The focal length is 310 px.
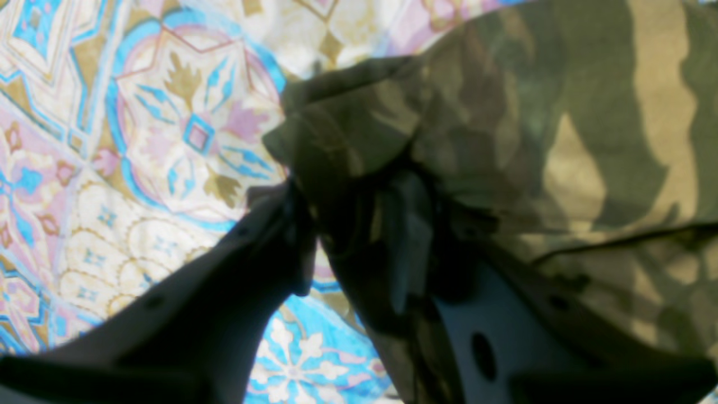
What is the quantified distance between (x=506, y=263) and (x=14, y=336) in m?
0.266

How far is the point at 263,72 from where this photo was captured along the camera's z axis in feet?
0.340

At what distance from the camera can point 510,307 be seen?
6.5cm

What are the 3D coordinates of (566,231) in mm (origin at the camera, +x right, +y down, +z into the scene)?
(63, 8, 95)

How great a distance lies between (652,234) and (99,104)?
0.199 metres

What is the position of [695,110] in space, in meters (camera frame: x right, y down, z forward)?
(0.096, -0.027, 0.086)

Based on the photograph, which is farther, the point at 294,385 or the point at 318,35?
the point at 294,385

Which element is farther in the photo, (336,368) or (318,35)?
(336,368)

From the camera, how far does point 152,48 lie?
104 millimetres

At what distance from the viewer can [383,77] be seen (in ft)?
0.300

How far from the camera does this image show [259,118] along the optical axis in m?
0.110

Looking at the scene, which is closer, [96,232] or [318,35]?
[318,35]

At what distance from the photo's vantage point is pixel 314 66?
10.1 centimetres

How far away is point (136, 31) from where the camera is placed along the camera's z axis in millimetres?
103

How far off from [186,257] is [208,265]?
0.084m

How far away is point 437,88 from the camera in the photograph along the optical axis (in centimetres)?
8.8

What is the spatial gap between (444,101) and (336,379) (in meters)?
0.144

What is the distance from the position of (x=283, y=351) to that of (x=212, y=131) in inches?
4.37

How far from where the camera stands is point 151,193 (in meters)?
0.127

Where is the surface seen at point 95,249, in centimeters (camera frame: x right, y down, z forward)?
(-12.7, 2.1, 14.2)

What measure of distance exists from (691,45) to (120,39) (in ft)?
0.578
